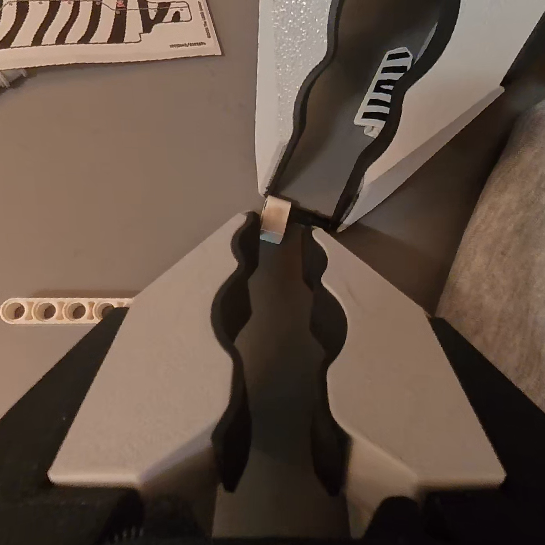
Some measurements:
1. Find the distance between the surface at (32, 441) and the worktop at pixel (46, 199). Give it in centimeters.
9.5
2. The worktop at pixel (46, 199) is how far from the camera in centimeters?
14.4
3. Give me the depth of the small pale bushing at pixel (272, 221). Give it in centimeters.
14.7
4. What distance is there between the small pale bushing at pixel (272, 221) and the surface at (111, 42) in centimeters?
8.4
